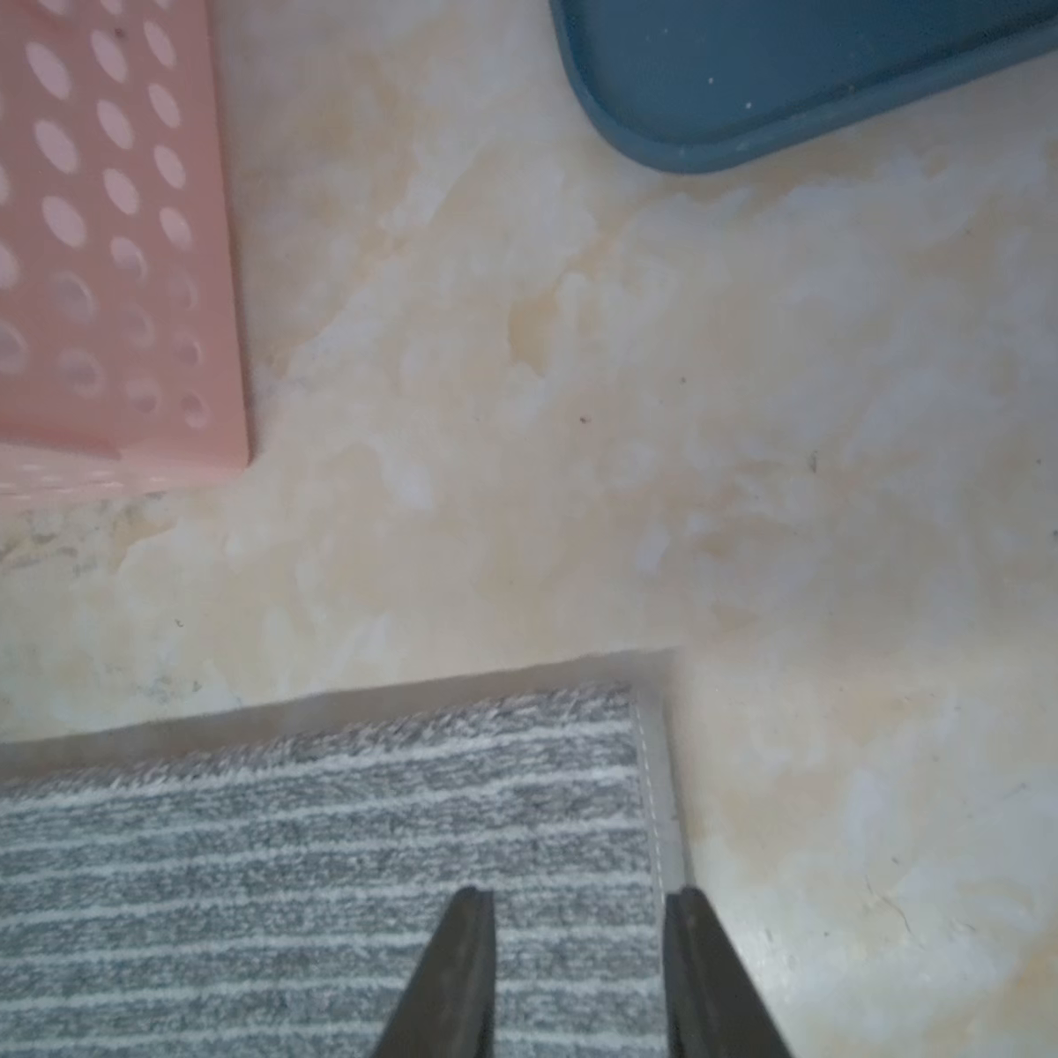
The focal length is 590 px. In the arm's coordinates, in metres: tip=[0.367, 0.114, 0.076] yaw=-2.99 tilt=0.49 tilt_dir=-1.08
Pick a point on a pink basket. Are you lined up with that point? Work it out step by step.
Pink basket: at (0, 324)
Where the gripper would land: (645, 751)
Offset right in the image ~ -0.110 m
Offset up in the image ~ 0.088 m
Image right, in the arm's axes = (cos(yaw), sin(yaw)) = (cos(-2.99), sin(-2.99)) = (-0.989, -0.151)
Image up, in the arm's axes = (-sin(yaw), cos(yaw)) = (0.151, -0.989)
Move = offset right * image right + offset up * image up = -0.110 * (-0.989, -0.151) + 0.088 * (0.151, -0.989) = (0.122, -0.070) m
Goal = tip + move = (0.367, 0.114) + (0.122, -0.070) = (0.489, 0.044) m
Length of the move = sqrt(0.122**2 + (-0.070)**2) = 0.141 m
Lined up (within 0.02 m)? 0.141 >= 0.02, so no
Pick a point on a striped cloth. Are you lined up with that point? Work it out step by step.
Striped cloth: at (199, 905)
Where the gripper would land: (645, 751)
Offset right in the image ~ -0.137 m
Offset up in the image ~ -0.053 m
Image right, in the arm's axes = (cos(yaw), sin(yaw)) = (cos(-2.99), sin(-2.99)) = (-0.989, -0.151)
Image up, in the arm's axes = (-sin(yaw), cos(yaw)) = (0.151, -0.989)
Move = offset right * image right + offset up * image up = -0.137 * (-0.989, -0.151) + (-0.053) * (0.151, -0.989) = (0.127, 0.073) m
Goal = tip + move = (0.367, 0.114) + (0.127, 0.073) = (0.494, 0.187) m
Length of the move = sqrt(0.127**2 + 0.073**2) = 0.146 m
Lined up (within 0.02 m)? 0.146 >= 0.02, so no
